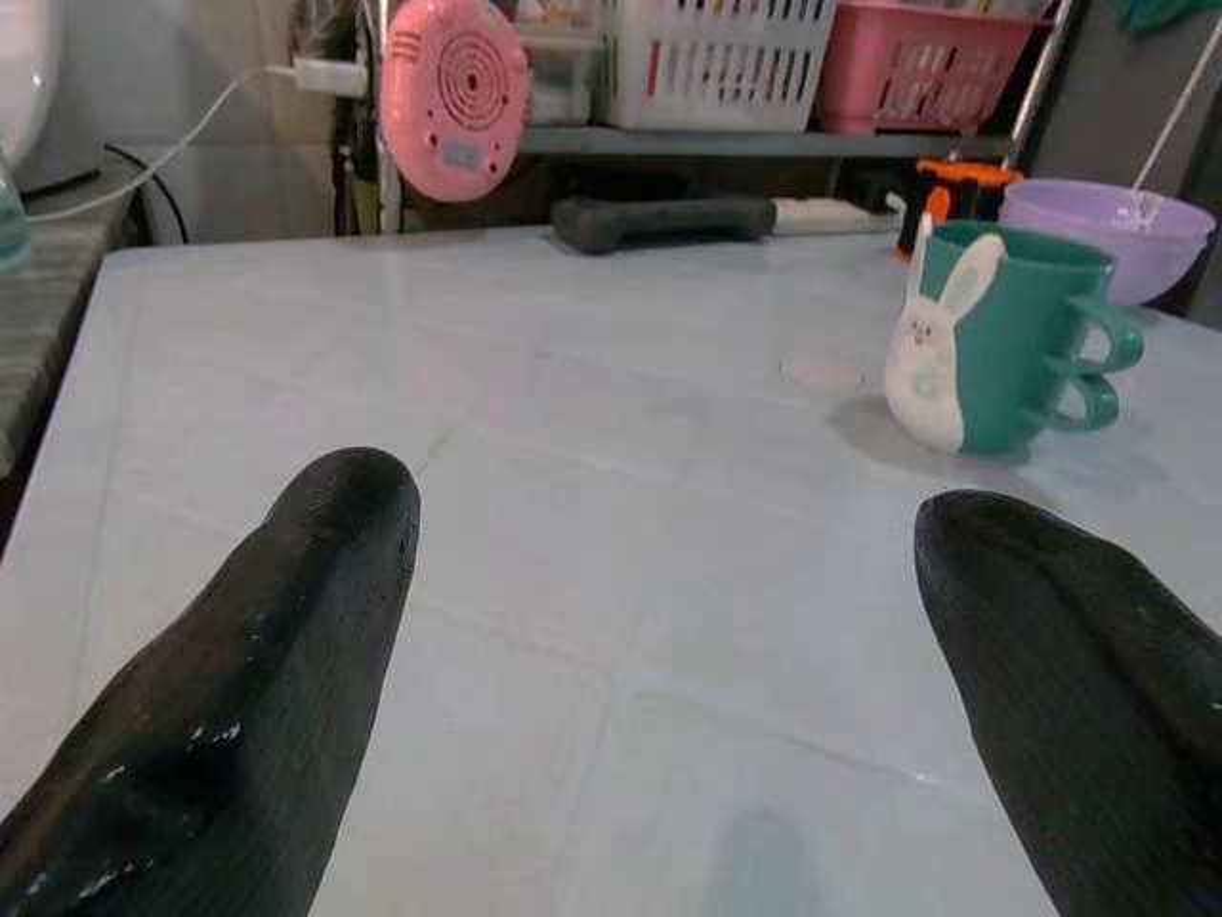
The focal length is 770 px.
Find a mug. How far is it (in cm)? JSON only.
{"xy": [1003, 304], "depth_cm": 31.5}
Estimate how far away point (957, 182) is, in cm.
65.0
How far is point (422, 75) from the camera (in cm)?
56.4
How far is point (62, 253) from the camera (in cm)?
55.1
